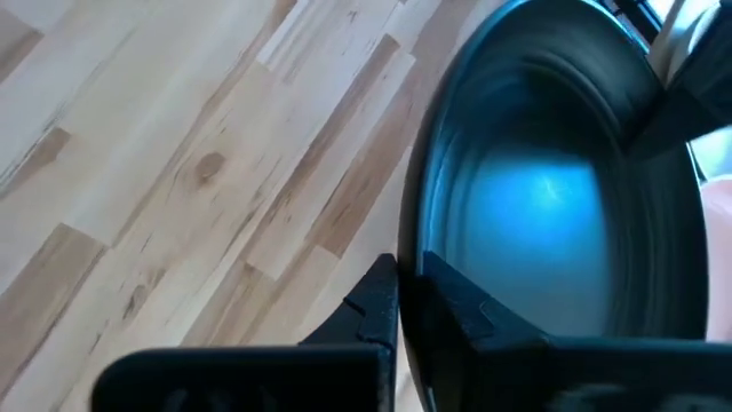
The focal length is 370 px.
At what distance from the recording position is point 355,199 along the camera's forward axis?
388 mm

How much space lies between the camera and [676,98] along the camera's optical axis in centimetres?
17.0

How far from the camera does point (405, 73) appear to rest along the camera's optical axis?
40.7 centimetres

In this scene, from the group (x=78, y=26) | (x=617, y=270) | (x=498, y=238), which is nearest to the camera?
(x=498, y=238)

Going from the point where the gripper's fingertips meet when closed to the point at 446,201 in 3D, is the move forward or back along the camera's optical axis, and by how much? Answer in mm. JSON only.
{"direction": "forward", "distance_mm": 29}

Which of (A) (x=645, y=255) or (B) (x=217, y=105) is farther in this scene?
(B) (x=217, y=105)

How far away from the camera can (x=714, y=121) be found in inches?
6.60

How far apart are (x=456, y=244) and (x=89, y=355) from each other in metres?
0.33

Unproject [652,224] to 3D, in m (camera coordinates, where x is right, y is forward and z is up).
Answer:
(0.146, 0.192, -0.009)

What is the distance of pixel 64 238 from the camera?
29.8 centimetres

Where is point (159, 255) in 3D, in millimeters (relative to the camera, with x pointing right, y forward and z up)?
(-187, 323, -43)

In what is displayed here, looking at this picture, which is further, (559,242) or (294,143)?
(294,143)

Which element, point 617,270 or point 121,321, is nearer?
point 617,270

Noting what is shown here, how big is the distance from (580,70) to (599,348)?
169 millimetres

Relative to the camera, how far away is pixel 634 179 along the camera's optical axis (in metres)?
0.19

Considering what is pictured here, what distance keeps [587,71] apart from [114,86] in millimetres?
346

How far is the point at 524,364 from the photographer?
4.4 cm

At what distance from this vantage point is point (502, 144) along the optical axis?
156mm

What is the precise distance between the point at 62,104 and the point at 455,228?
1.094 ft

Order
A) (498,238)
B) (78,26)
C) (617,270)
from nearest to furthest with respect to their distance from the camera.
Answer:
(498,238) < (617,270) < (78,26)

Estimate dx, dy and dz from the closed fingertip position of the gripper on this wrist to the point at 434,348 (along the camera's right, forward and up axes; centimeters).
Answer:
(0.2, -3.1, -1.1)

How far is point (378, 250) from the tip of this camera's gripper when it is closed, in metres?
0.29

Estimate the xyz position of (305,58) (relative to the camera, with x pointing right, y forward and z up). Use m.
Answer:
(-0.066, 0.367, 0.147)

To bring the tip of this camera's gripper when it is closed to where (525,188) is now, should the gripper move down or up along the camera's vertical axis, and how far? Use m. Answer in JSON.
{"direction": "up", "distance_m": 0.027}

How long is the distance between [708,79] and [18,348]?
47.4cm

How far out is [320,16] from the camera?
372 mm

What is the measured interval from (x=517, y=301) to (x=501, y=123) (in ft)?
0.24
